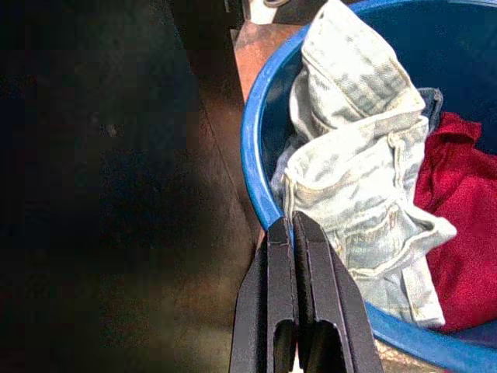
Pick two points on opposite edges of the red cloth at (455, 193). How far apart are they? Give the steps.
Physical size ≈ 21.6 cm
Opposite edges: (455, 114), (455, 330)
Size in the image = 330 - 114 = 216 px
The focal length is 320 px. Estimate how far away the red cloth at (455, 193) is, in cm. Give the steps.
Distance = focal length × physical size / size in the image = 320 × 21.6 / 216 = 32.0 cm
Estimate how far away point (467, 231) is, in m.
0.30
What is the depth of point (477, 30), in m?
0.29
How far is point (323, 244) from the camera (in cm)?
8.8
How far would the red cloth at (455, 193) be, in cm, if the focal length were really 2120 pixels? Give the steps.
Distance = focal length × physical size / size in the image = 2120 × 21.6 / 216 = 212.0 cm
